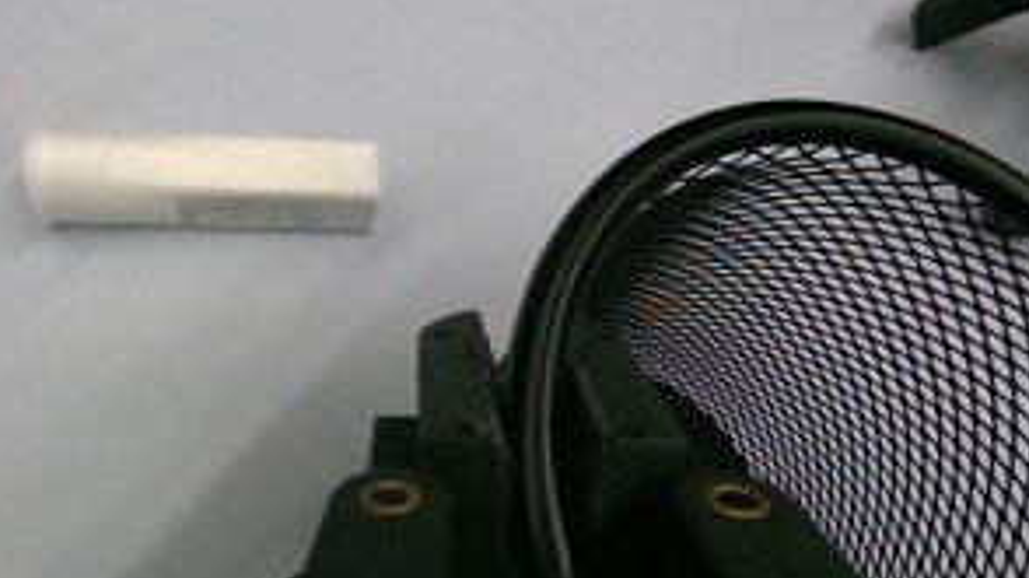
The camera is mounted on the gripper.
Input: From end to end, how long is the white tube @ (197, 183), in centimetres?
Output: 9.1 centimetres
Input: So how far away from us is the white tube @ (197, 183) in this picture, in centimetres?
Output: 20.2 centimetres
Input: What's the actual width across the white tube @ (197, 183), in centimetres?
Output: 2.4 centimetres
